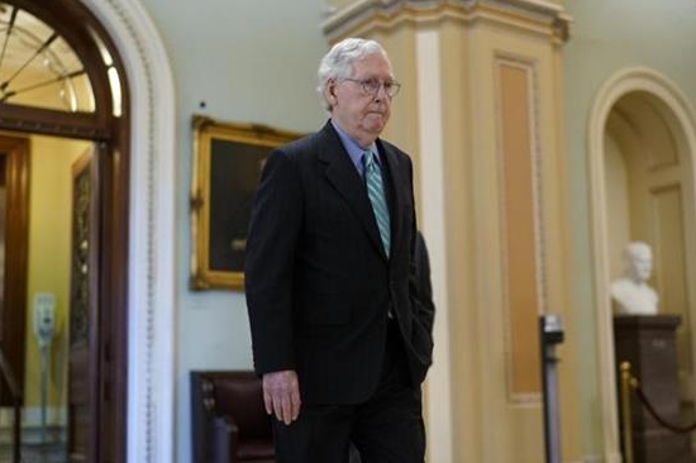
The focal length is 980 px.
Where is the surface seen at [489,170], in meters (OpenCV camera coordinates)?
(1.03, -0.45, 7.15)

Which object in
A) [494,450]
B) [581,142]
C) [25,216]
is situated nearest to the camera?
[494,450]

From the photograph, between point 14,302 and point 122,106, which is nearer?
point 122,106

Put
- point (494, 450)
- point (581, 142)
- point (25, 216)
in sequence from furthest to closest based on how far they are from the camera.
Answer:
point (25, 216), point (581, 142), point (494, 450)

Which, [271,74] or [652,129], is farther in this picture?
[652,129]

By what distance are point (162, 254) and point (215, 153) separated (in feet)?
2.86

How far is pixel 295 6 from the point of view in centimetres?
776

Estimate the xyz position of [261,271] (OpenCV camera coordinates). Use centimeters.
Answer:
(-21, 10, 242)

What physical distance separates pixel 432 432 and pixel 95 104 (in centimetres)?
331

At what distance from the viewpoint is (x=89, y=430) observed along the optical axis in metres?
6.68

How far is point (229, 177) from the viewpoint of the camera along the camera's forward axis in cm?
714

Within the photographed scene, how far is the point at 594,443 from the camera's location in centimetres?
820

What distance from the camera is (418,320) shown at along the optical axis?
2.64 metres

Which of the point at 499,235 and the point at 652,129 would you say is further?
the point at 652,129

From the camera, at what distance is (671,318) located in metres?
8.98

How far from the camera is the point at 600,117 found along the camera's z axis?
28.9ft

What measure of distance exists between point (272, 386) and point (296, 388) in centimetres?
6

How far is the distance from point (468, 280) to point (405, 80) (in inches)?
60.6

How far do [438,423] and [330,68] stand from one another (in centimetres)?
473

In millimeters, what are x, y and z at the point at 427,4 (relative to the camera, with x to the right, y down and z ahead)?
(583, -1672, 7250)

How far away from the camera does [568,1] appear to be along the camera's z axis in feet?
28.8

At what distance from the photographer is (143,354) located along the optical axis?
21.7 feet

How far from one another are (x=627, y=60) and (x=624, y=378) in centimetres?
301
